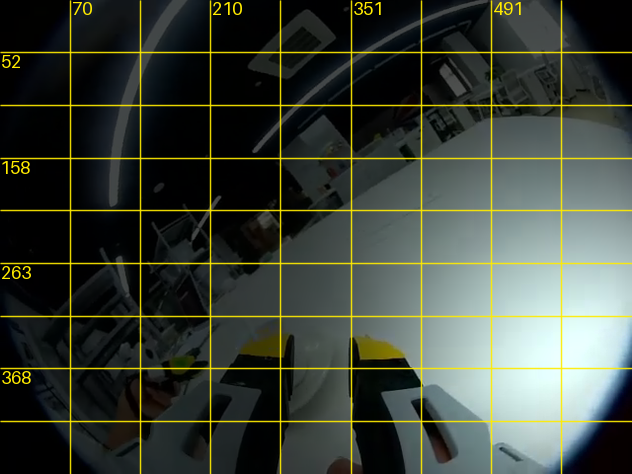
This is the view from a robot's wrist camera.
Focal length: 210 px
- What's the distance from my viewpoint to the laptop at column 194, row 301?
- 78.3 cm
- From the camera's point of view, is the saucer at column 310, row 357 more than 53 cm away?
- nope
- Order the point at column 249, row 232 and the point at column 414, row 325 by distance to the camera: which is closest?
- the point at column 414, row 325
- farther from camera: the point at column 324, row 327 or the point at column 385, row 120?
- the point at column 385, row 120
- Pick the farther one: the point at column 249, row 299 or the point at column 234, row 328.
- the point at column 249, row 299
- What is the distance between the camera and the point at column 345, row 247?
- 55.2 cm
